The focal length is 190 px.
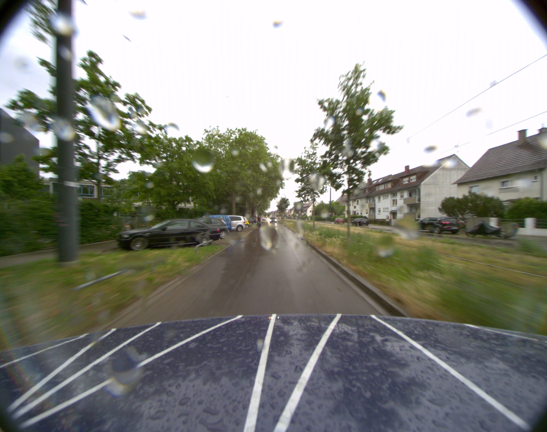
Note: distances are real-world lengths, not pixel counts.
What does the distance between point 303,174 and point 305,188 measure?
5.07 feet

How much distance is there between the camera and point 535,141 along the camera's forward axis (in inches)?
825

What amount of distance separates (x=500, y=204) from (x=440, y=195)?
50.9ft

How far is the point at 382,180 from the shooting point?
50159 millimetres

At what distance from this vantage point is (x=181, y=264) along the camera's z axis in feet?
20.6

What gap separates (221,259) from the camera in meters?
7.73

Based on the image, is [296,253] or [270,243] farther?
[270,243]

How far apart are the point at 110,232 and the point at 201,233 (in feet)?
19.1

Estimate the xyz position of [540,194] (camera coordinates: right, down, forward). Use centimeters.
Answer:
(2496, -219, 1805)

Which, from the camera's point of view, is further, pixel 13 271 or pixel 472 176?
pixel 472 176

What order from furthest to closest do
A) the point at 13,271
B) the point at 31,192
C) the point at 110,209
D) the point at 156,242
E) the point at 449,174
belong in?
1. the point at 449,174
2. the point at 31,192
3. the point at 110,209
4. the point at 156,242
5. the point at 13,271

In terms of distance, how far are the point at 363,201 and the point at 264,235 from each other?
4421 cm

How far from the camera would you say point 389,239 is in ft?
42.6

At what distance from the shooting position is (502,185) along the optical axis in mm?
21285

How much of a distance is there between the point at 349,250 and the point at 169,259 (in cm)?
656

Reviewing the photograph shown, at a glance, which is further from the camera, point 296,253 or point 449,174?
point 449,174

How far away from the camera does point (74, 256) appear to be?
5170 millimetres

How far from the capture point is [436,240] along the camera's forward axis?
40.6ft

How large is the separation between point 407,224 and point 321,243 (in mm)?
30929

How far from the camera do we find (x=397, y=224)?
106ft

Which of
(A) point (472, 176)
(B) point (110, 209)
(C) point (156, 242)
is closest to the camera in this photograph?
(C) point (156, 242)

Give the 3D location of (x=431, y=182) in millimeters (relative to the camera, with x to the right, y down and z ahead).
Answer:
(26147, -5880, 32116)

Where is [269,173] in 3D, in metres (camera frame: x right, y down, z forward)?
(-0.77, -6.34, 27.57)
